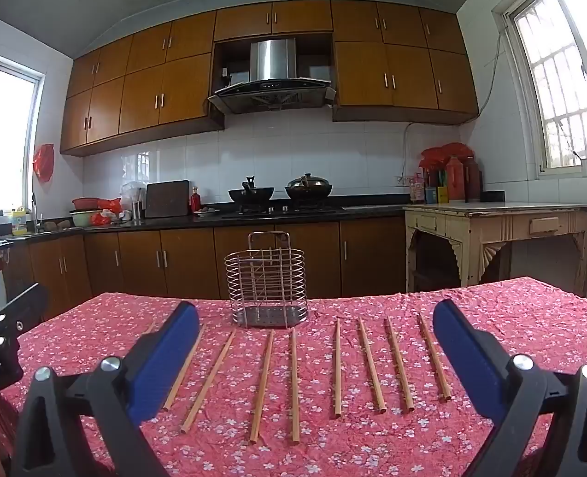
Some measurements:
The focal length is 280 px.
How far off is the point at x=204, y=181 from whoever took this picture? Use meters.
2.18 m or so.
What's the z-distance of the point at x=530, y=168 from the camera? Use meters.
It's roughly 1.23 m from the lens.
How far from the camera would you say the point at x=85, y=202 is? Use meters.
The point at x=85, y=202 sits about 1.95 m away.
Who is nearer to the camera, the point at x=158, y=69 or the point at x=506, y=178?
I'd say the point at x=506, y=178.
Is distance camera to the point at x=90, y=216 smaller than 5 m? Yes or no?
Yes
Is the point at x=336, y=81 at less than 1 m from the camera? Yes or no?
No
